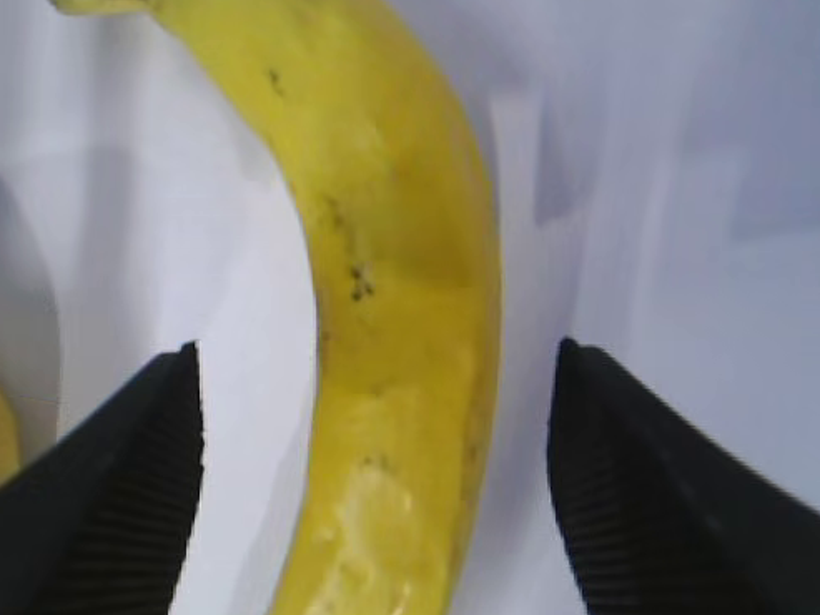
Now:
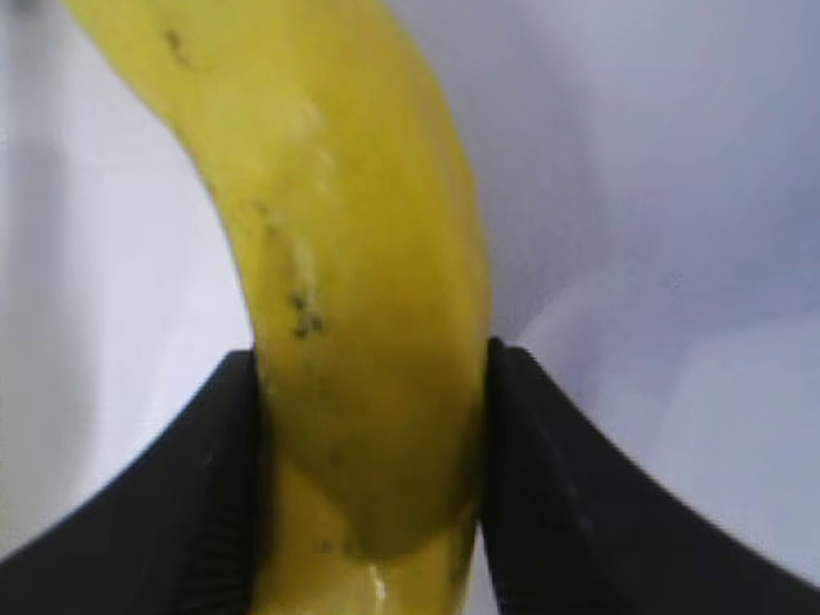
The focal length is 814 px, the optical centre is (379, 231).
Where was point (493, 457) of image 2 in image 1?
on the gripper
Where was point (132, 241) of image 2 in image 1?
[188, 232]
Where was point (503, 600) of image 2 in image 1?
on the gripper
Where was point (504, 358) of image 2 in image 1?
on the gripper
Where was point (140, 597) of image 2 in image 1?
on the gripper
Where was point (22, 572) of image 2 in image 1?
on the gripper
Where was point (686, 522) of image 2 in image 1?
on the gripper
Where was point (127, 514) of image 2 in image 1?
on the gripper
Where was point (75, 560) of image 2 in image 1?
on the gripper
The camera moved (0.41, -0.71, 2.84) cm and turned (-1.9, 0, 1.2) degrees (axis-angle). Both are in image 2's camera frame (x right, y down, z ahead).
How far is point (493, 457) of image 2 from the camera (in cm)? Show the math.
Same point in image 1: it moves with the camera, so can't triangulate
Estimated depth ≈ 10.7 cm
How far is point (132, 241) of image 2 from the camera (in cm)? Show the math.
Same point in image 1: (188, 232)
Lens distortion: small
With the camera's turn undone = (188, 232) rotated by (1.9, 0, -1.2) degrees = (188, 209)
Parallax in x = 188 - 132 = 56 px
Pixels from centre = 188 - 379 = -191 px
Depth = (focal length × move right - pixels from centre × move ahead) / parallax = (814 × 0.41 - (-191) × 2.84) / 56 = (333.74 - (-542.44)) / 56 = 876.18 / 56 = 15.6 cm
